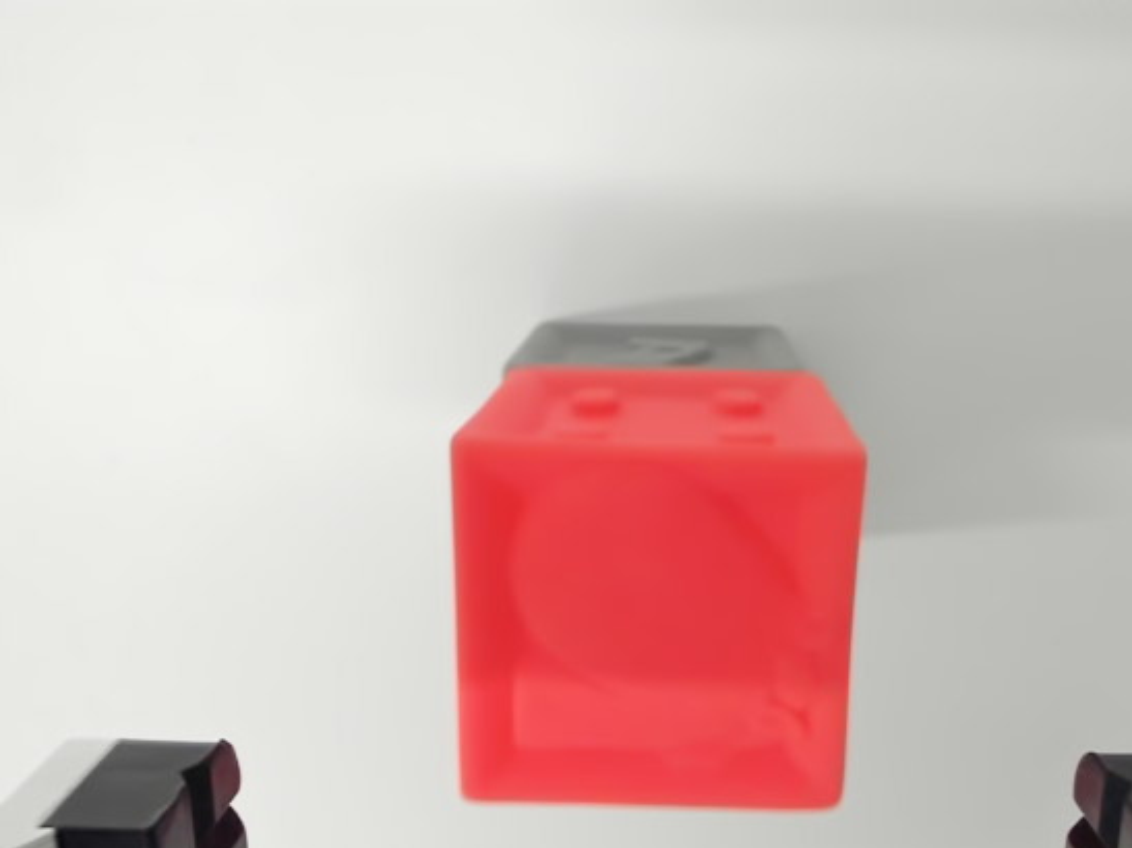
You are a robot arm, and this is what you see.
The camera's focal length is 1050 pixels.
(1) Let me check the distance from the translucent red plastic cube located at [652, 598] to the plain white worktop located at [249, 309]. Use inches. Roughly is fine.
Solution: 6
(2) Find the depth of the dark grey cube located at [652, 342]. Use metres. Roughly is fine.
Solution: 0.22
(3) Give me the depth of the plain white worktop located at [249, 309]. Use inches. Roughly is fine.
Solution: 9
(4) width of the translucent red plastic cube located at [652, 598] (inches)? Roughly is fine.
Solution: 2
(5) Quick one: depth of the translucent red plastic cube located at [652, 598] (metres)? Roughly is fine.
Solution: 0.14
